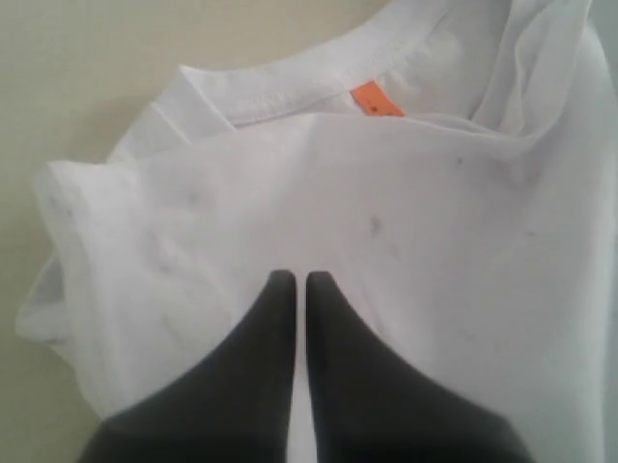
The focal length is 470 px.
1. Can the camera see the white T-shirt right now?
Yes.
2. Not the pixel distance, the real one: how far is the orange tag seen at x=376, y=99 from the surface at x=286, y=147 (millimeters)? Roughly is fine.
Roughly 52 millimeters.
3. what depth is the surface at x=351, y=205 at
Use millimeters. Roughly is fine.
Roughly 213 millimeters.
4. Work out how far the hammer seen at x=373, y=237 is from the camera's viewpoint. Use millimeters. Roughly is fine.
I can't answer that: there isn't a hammer in the photo.
